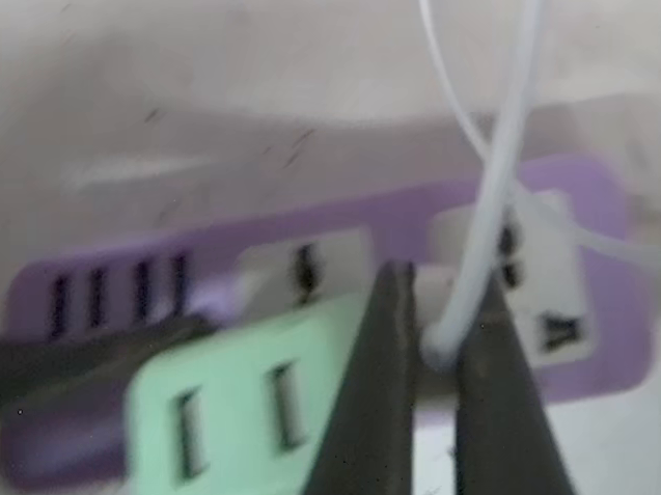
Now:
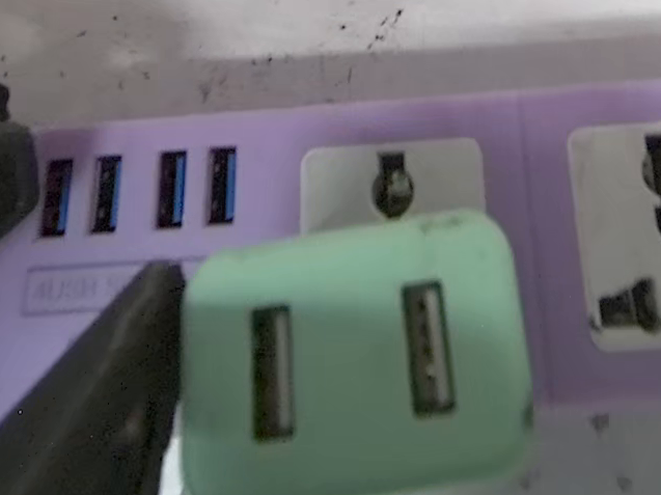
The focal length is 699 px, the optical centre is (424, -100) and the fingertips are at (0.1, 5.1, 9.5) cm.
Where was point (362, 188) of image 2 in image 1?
[282, 275]
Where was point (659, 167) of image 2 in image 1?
[507, 233]
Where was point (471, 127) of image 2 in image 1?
[364, 217]
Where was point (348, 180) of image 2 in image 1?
[272, 269]
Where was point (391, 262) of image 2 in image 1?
[265, 350]
